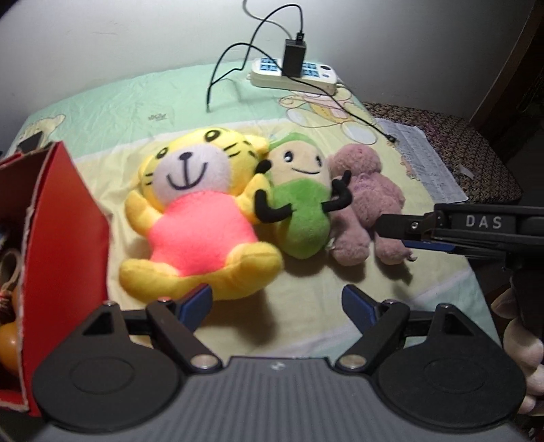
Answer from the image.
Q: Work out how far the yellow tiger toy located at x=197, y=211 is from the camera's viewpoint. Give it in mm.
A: Close to 191 millimeters.
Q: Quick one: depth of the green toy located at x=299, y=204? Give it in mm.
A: Roughly 223 millimeters.
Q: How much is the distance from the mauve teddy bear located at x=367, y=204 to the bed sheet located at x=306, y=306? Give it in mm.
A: Roughly 124 millimeters.
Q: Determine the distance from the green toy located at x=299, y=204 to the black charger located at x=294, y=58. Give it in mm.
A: About 313 millimeters apart.
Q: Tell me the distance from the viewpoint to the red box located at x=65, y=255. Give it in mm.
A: It's about 132 millimeters away.
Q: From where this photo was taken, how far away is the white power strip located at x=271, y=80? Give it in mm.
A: 417 millimeters from the camera.
